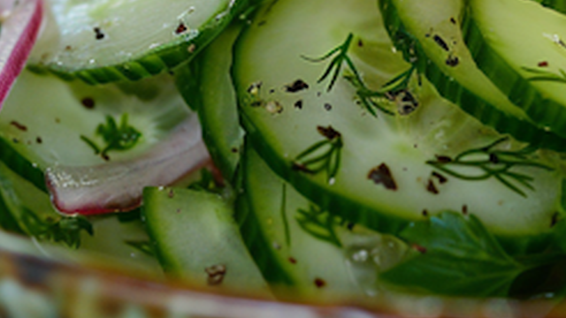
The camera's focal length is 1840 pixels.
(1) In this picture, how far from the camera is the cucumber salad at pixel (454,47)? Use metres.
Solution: Roughly 0.238 m.
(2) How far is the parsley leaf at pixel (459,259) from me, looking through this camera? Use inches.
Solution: Maybe 8.9 in.
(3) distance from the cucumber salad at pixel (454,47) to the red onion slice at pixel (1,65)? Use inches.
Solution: It's about 2.4 in.
